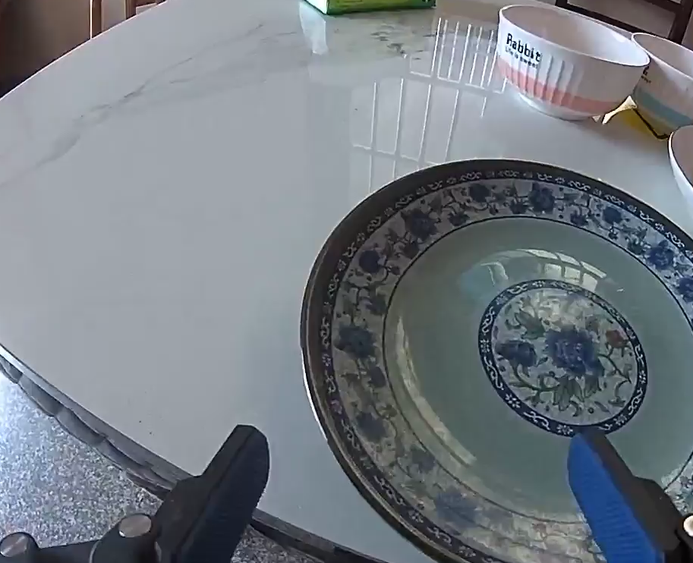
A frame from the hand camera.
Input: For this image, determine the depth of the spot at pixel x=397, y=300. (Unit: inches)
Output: About 6.8 inches
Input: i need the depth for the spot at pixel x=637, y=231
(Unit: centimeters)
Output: About 18.2 centimeters
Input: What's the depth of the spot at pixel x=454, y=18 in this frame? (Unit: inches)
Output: About 17.2 inches
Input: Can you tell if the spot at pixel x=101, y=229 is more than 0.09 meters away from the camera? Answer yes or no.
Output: Yes
